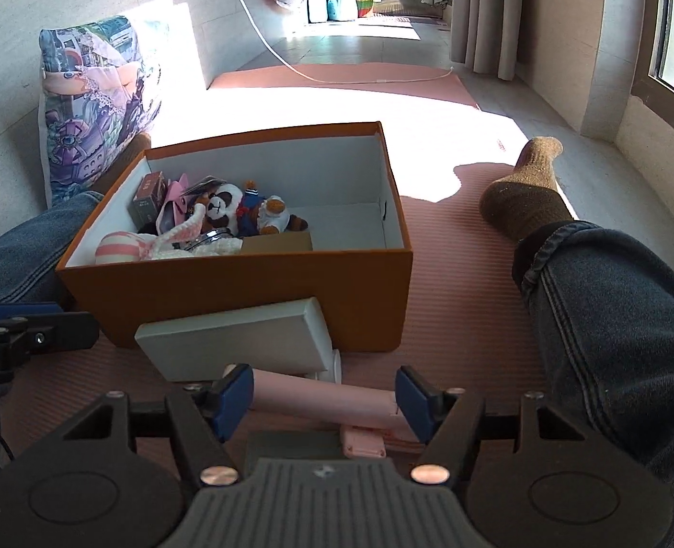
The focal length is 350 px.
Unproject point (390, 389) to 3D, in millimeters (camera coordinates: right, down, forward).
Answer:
(44, 93, 286)

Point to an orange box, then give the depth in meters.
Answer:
(235, 290), 0.262 meters

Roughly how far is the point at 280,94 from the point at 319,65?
0.707 ft

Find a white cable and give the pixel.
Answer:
(332, 82)

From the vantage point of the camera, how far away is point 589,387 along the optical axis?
0.561 ft

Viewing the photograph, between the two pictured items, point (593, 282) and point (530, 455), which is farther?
point (593, 282)

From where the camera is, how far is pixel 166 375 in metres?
0.296

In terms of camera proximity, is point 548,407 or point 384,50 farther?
point 384,50

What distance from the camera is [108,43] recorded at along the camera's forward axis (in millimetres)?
352

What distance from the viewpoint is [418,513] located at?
1.86 inches

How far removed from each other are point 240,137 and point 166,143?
1.254 ft

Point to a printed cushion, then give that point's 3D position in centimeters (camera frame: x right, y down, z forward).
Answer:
[97, 93], at (-32.3, -25.4, 37.3)

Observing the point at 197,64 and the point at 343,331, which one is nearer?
the point at 343,331

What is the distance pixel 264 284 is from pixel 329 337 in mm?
69

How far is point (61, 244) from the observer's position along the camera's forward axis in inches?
13.11

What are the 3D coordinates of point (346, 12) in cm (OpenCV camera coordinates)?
(6.7, -161.4, 182.1)

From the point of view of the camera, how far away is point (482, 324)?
0.324m

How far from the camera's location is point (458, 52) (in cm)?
95.8

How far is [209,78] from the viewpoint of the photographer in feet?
2.932

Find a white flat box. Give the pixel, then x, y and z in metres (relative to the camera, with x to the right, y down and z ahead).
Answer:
[235,342], at (-0.077, 0.052, 0.266)

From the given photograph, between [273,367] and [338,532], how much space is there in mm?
244
